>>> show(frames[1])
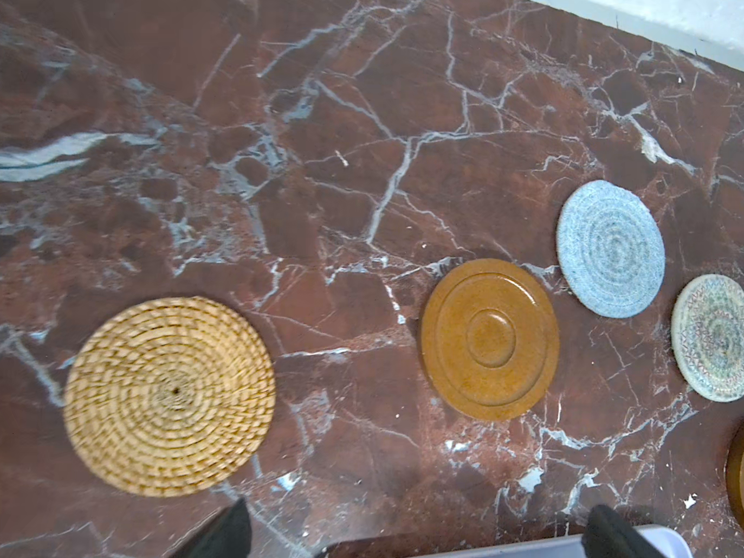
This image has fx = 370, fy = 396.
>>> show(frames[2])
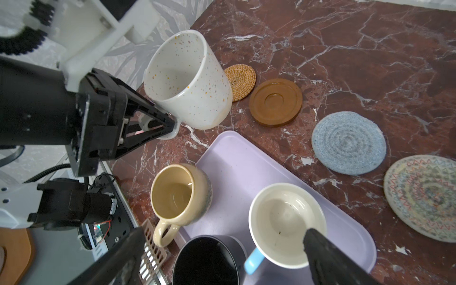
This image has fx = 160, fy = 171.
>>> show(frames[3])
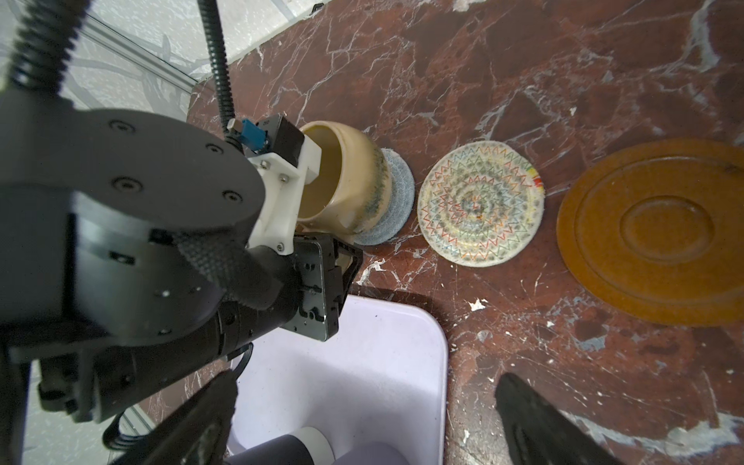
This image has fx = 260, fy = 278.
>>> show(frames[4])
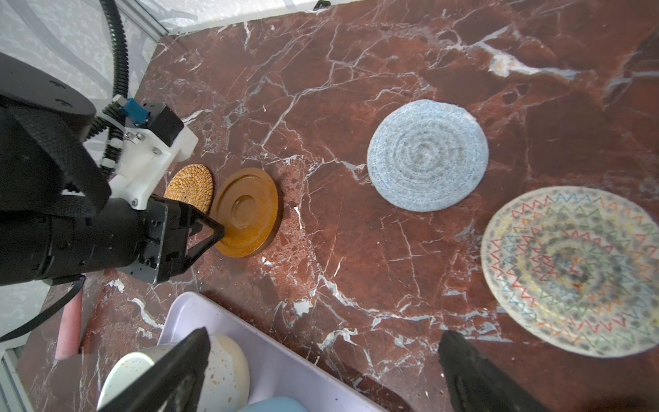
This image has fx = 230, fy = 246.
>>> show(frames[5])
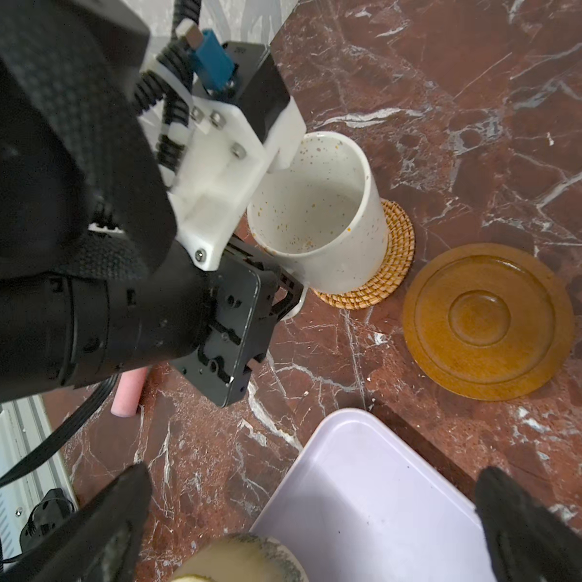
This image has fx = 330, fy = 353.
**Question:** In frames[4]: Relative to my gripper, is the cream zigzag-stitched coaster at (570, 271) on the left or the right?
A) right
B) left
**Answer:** A

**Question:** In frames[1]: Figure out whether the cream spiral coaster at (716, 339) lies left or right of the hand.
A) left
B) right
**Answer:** B

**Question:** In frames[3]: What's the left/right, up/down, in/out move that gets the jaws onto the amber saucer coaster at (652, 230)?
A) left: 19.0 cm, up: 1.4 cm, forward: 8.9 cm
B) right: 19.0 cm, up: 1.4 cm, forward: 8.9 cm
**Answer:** B

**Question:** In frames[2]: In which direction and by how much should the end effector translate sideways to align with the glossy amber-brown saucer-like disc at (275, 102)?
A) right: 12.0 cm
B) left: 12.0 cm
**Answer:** A

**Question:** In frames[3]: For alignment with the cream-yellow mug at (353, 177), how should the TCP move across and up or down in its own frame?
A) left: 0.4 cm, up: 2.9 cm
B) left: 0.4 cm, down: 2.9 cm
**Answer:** A

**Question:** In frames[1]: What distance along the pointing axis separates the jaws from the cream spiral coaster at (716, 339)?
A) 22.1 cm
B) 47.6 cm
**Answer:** A

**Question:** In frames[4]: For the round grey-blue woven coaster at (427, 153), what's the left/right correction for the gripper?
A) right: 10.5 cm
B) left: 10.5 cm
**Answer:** A

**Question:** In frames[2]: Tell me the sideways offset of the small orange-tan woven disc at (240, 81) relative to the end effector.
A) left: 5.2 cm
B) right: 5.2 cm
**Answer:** B

